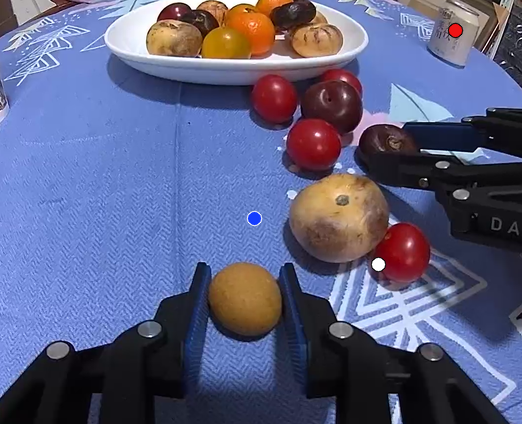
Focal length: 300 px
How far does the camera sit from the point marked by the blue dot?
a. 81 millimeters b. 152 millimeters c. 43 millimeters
b. 152 millimeters
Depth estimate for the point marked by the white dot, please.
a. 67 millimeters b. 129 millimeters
b. 129 millimeters
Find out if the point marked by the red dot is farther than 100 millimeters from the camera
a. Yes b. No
a. Yes
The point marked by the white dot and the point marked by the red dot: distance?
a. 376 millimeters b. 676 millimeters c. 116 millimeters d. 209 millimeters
a. 376 millimeters
